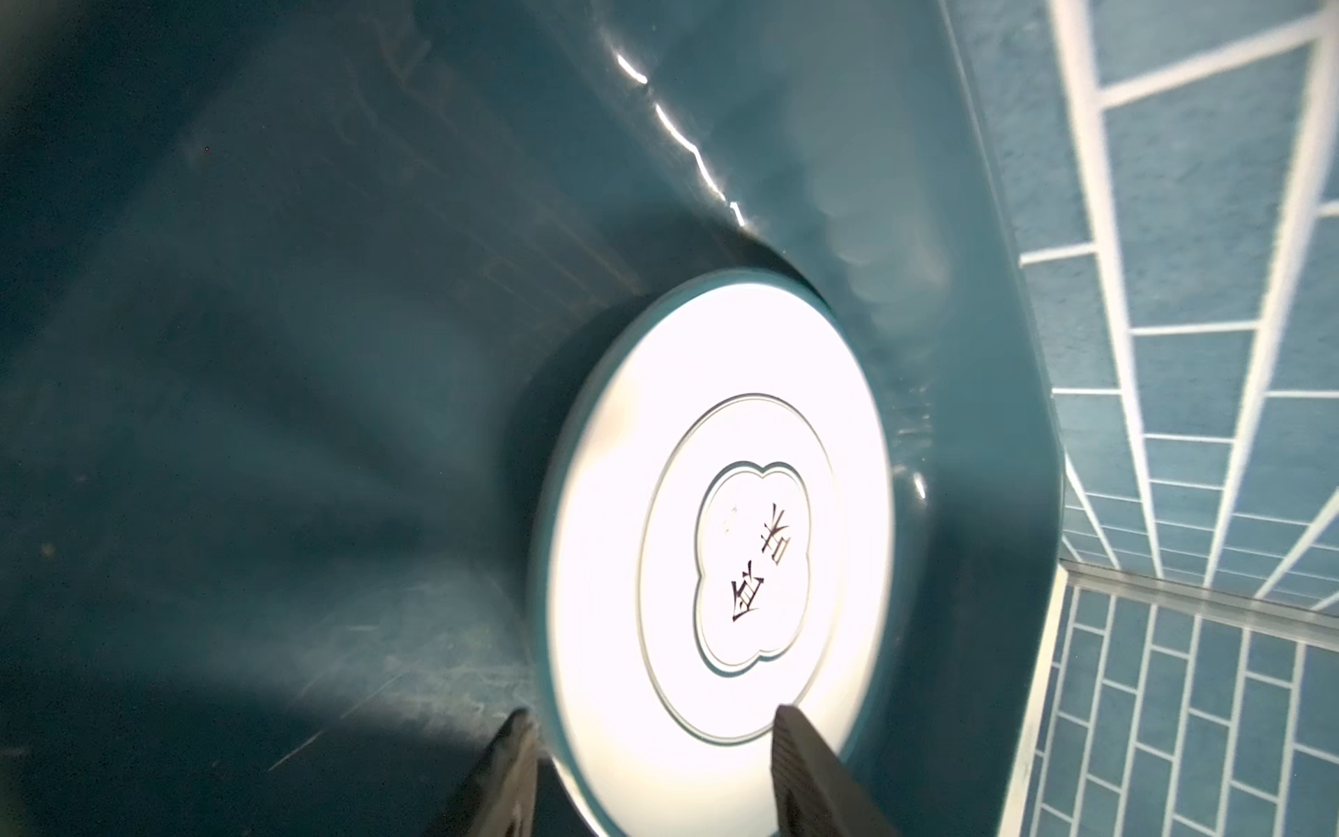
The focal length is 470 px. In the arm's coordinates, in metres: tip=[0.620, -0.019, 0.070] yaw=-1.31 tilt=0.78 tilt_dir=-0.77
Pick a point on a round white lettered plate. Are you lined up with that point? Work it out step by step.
Round white lettered plate: pixel (713, 538)
Spot straight below the gripper: (569, 667)
Offset right in the picture ≈ 0.060 m
Offset up in the picture ≈ 0.019 m
Picture right, in the arm's axes = (cos(yaw), sin(yaw)) = (cos(-1.31), sin(-1.31)) = (0.258, -0.966)
Picture up, in the arm's axes = (-sin(yaw), cos(yaw)) = (0.966, 0.258)
Move = offset right * picture right + offset up * picture up = 0.060 * (0.258, -0.966) + 0.019 * (0.966, 0.258) = (0.034, -0.053) m
New position = tip + move = (0.620, -0.019) + (0.034, -0.053) = (0.654, -0.072) m
Length of the move = sqrt(0.034^2 + (-0.053)^2) = 0.063 m
Lined up (within 0.02 m)? 0.063 >= 0.02, so no
